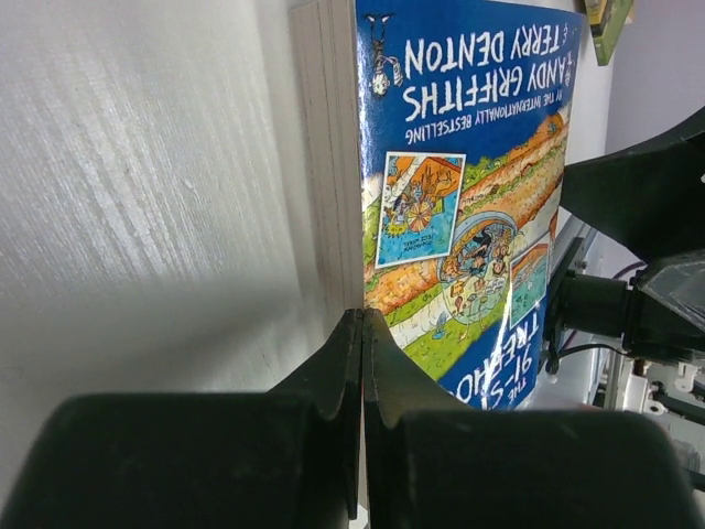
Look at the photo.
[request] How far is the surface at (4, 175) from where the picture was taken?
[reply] Roughly 7.6 cm
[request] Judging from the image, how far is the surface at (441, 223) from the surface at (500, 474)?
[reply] Roughly 12.7 cm
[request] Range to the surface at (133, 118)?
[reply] Roughly 9.2 cm
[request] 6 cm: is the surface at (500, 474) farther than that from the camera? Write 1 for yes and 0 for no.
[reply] 0
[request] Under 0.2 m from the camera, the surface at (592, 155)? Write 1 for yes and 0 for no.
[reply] 0
